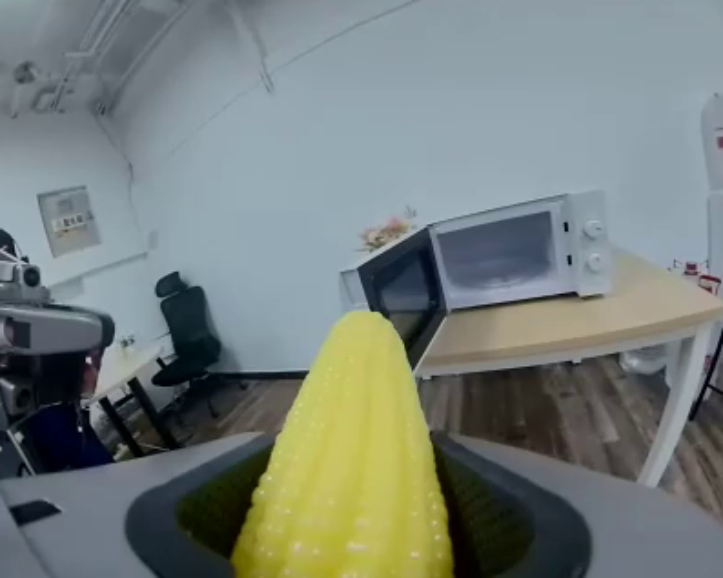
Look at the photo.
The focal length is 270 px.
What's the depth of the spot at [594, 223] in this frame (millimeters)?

491 mm.

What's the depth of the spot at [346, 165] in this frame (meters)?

I'd estimate 1.472 m.

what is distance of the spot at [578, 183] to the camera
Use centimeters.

Roughly 113.9 cm.

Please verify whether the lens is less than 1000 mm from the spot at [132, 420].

Nope

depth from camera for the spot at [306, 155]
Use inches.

60.0 in from the camera.

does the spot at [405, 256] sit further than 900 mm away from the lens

Nope

